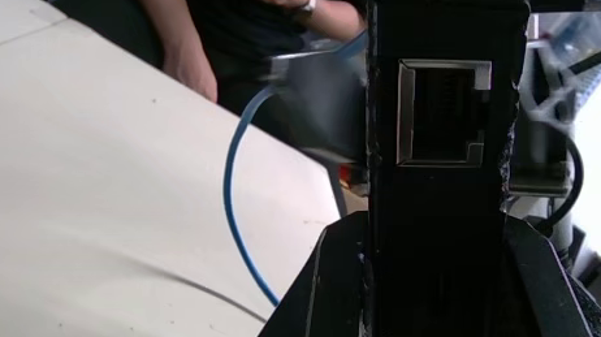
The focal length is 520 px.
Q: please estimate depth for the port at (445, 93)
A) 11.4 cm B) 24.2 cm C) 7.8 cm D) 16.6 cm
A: C)
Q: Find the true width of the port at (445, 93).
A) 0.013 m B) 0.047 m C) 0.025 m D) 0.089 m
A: A)
